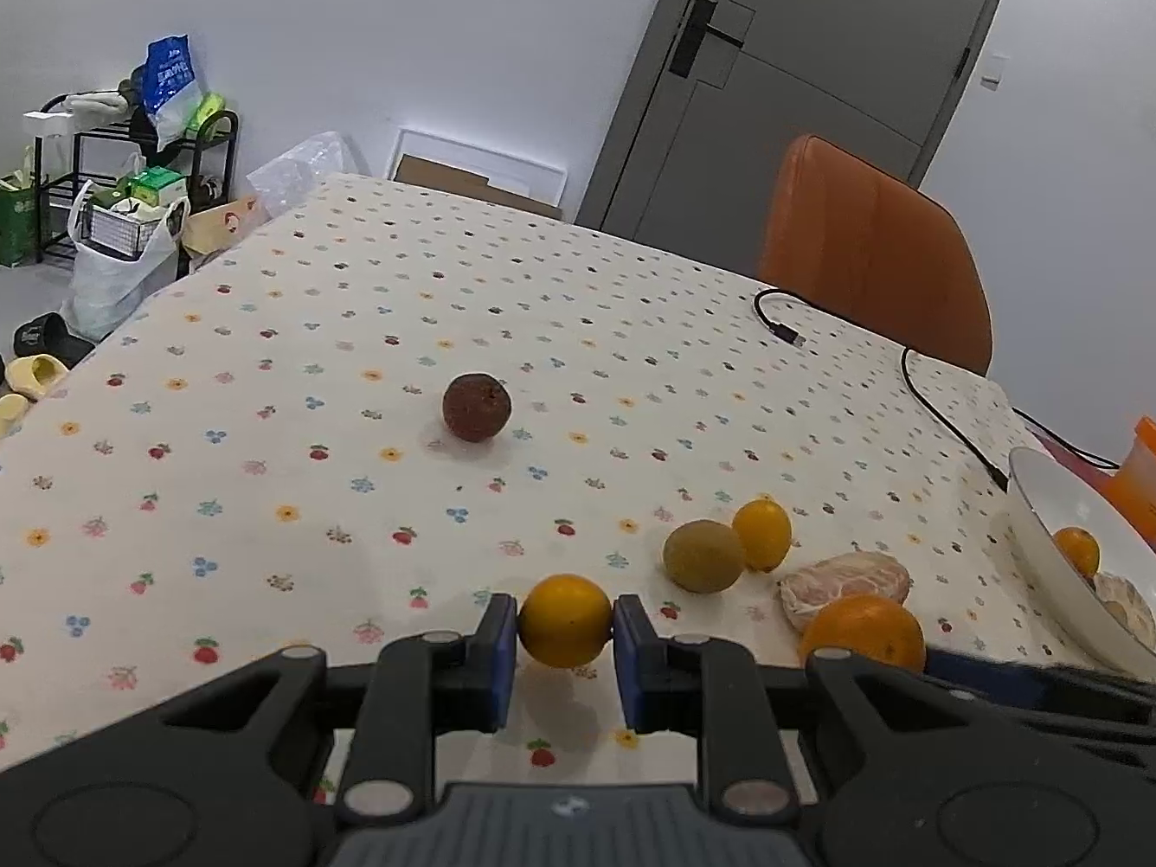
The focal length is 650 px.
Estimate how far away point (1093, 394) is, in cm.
92.6
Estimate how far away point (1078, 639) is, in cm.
27.2
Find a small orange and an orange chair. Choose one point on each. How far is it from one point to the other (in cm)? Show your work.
Small orange: at (565, 622), depth ≈ 14.2 cm
Orange chair: at (870, 244), depth ≈ 72.4 cm
Gap across the image ≈ 49.1 cm
Depth gap = 72.4 - 14.2 = 58.2 cm
Distance = √(gap across the image² + depth gap²) = √(49.1² + 58.2²) = 76.1 cm
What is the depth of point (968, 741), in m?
0.062
